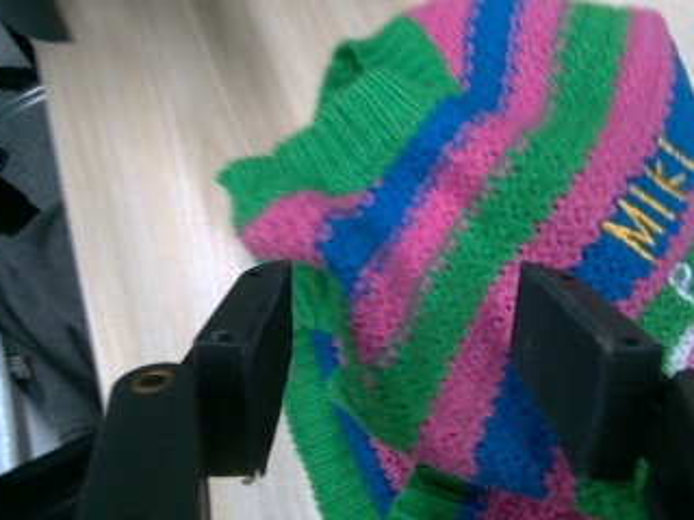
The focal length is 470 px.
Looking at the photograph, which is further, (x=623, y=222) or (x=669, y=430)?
(x=623, y=222)

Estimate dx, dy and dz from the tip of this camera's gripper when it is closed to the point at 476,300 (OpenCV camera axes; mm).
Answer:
(19, 3, -3)

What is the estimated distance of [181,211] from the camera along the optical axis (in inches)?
7.57

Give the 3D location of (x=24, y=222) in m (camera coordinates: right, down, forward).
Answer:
(-0.319, -0.038, 0.471)

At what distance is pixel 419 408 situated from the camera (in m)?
0.12

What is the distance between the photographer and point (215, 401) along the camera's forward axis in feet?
0.23

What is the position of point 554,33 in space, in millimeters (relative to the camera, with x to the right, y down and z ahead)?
(64, -70, 142)

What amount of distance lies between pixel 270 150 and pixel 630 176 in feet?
0.42

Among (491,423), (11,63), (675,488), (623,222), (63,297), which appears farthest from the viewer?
(11,63)

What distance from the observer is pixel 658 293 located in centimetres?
10.2

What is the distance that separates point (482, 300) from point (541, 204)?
0.04 m

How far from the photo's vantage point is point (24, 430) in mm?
266

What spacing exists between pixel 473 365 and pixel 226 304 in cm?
5.4

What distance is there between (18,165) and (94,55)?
1.07 metres

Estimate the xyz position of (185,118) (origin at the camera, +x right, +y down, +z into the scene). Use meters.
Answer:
(-0.070, -0.062, 0.205)

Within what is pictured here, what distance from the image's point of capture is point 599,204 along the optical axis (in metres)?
0.12

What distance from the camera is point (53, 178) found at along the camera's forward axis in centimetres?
105.2

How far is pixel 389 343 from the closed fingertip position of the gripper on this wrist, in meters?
0.02

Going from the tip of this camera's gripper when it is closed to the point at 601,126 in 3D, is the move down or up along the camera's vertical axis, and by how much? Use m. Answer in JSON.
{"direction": "up", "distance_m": 0.043}

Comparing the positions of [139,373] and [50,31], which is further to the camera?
[50,31]

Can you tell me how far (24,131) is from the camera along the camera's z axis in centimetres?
110.5

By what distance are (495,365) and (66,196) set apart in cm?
19.8

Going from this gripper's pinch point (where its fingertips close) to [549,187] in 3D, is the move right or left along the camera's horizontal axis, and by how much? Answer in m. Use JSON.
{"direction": "right", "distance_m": 0.042}

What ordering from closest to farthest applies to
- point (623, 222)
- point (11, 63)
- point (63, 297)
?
1. point (623, 222)
2. point (63, 297)
3. point (11, 63)

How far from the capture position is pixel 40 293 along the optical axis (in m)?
0.31

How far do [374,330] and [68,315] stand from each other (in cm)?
25.7

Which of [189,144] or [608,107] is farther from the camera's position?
[189,144]
